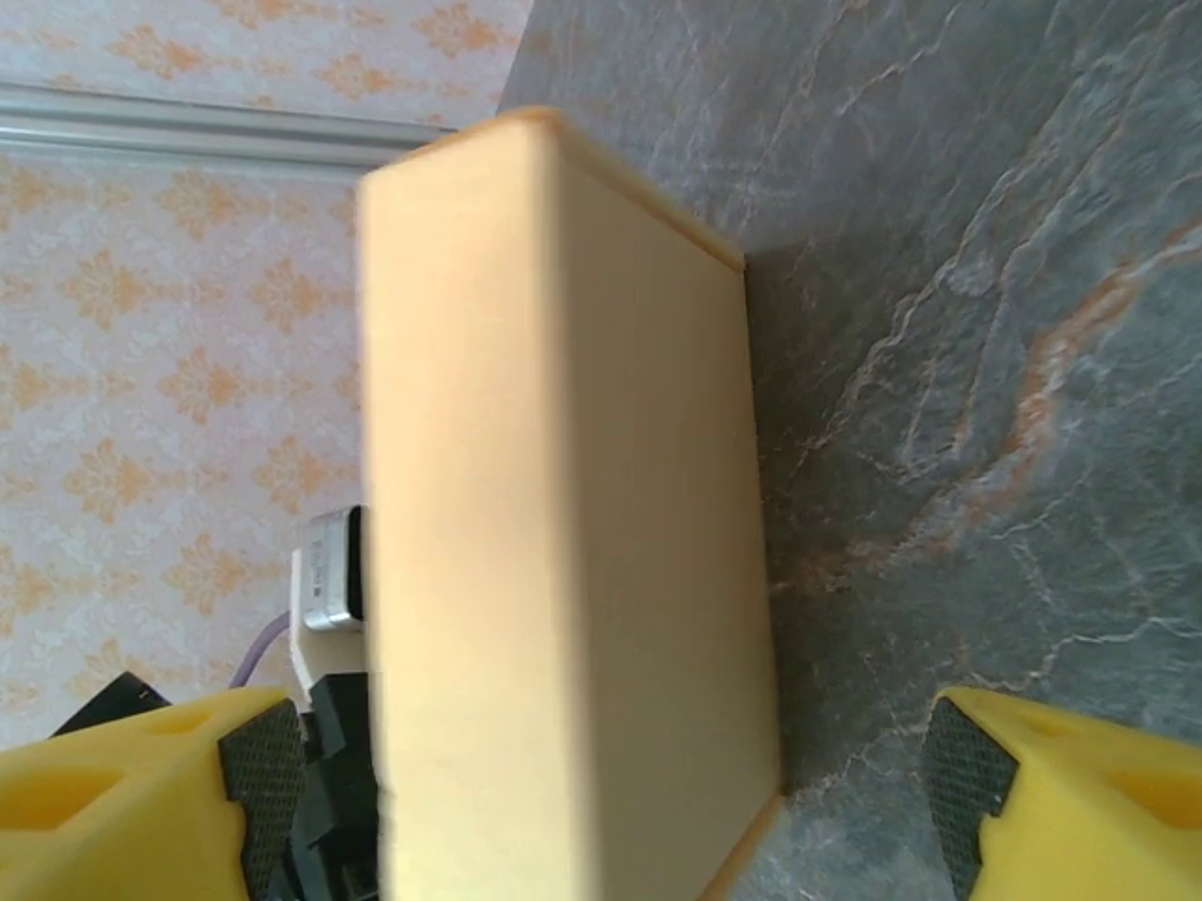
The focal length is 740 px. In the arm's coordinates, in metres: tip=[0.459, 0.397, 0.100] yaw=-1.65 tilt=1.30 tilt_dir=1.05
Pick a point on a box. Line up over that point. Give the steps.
Box: pixel (566, 509)
Going straight down, the gripper lands at: (1069, 660)
Error right in the picture ≈ -0.037 m
Error up in the picture ≈ 0.022 m
Picture right, in the arm's axes = (cos(yaw), sin(yaw)) = (cos(-1.65), sin(-1.65)) = (-0.079, -0.997)
Picture up, in the arm's axes = (-sin(yaw), cos(yaw)) = (0.997, -0.079)
Move = error right × picture right + error up × picture up = -0.037 × (-0.079, -0.997) + 0.022 × (0.997, -0.079) = (0.025, 0.035) m
Goal = tip + move = (0.459, 0.397) + (0.025, 0.035) = (0.484, 0.432) m
Distance to move = √(0.025² + 0.035²) = 0.043 m
Lined up before the move (within 0.02 m)? 0.043 ≥ 0.02, so no
